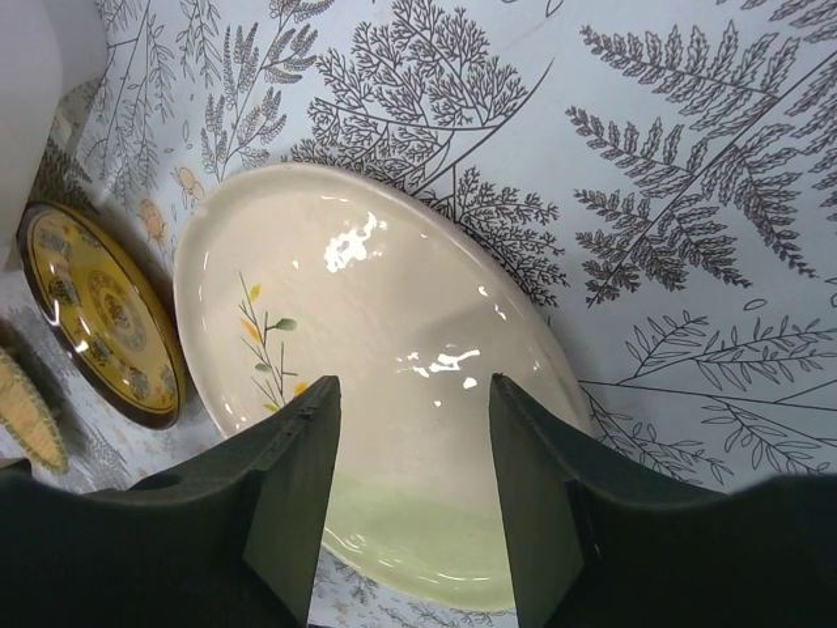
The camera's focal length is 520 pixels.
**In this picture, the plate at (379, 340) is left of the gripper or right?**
left

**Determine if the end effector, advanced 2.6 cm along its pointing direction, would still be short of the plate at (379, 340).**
yes

